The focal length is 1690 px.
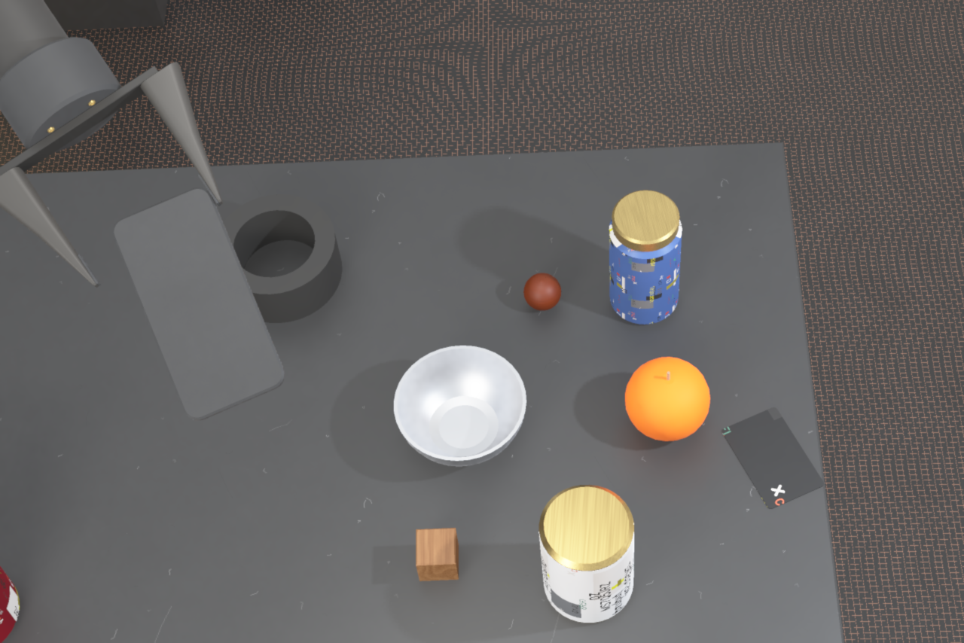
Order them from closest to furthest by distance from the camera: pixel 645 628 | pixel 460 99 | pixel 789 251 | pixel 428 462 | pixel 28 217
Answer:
pixel 28 217 < pixel 645 628 < pixel 428 462 < pixel 789 251 < pixel 460 99

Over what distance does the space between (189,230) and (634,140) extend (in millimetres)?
1709

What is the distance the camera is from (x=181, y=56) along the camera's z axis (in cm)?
298.0

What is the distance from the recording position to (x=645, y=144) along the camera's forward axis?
9.190 feet

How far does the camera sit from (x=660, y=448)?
57.71 inches

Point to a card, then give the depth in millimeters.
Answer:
(773,458), 1452 millimeters

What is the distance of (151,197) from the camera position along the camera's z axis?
165.6 centimetres

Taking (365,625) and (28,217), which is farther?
(365,625)

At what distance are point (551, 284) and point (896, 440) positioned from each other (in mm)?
1107

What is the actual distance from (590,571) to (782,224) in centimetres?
45.2

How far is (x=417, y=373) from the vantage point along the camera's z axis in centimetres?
148.1

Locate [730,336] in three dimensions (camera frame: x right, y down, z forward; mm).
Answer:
(224, 13, 1523)

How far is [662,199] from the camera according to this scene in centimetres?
145.1

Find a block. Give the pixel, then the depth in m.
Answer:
(437, 554), 1.389 m

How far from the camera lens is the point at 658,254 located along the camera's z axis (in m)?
1.443

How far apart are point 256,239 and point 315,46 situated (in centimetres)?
143.4

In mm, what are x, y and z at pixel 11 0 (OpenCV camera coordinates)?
(-330, -225, 1184)

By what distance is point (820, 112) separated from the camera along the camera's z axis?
2813 mm

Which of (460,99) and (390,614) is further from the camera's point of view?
(460,99)
